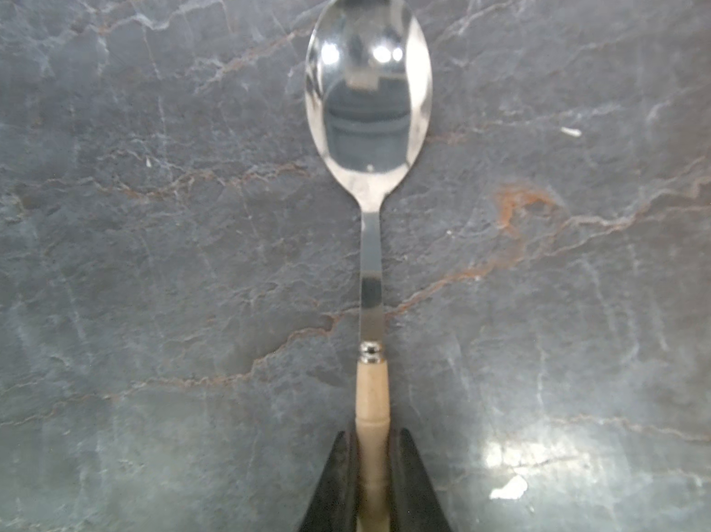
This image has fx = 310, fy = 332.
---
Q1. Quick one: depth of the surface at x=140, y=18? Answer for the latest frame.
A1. Looks like 10.9 centimetres.

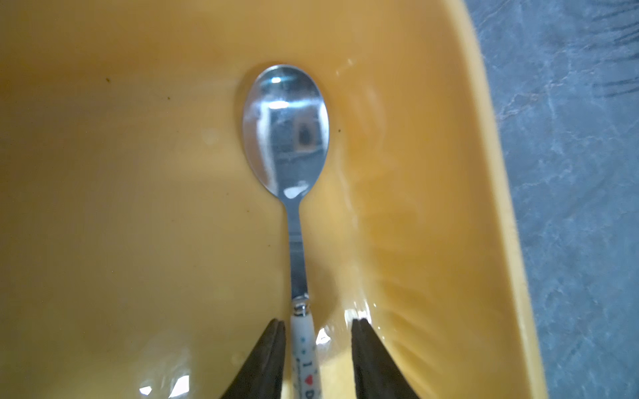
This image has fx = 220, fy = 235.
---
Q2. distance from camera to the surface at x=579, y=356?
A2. Roughly 17.5 centimetres.

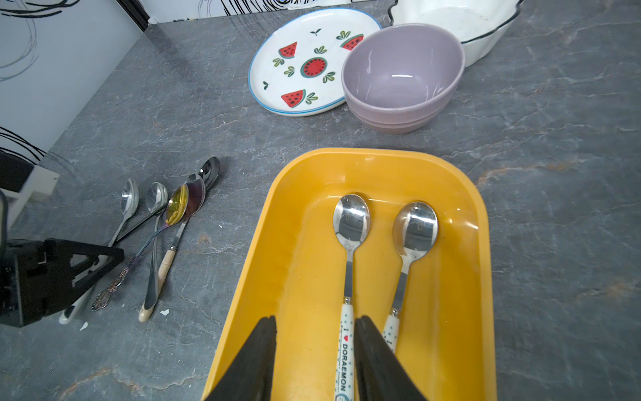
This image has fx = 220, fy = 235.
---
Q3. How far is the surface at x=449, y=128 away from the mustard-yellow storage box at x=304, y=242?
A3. Estimated: 20.0 centimetres.

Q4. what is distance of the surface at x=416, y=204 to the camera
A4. Around 20.7 centimetres.

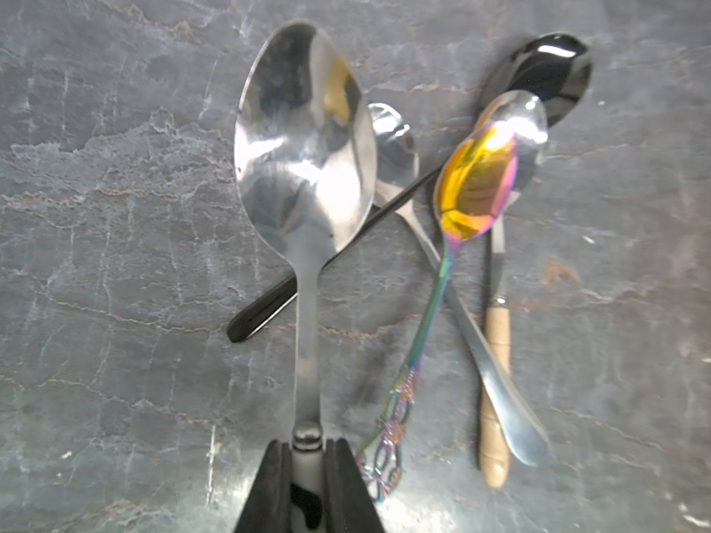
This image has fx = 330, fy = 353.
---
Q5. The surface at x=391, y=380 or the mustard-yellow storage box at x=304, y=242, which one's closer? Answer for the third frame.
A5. the surface at x=391, y=380

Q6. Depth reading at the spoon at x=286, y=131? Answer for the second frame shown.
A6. Estimated at 9.3 centimetres.

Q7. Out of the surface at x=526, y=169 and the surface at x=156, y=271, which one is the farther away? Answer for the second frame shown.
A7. It's the surface at x=526, y=169.

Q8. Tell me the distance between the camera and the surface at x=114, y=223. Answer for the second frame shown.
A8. 8.1 centimetres, roughly.

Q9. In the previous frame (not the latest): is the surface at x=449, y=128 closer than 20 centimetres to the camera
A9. no

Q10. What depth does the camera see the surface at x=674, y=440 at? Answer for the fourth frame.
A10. I'd estimate 19.7 centimetres.

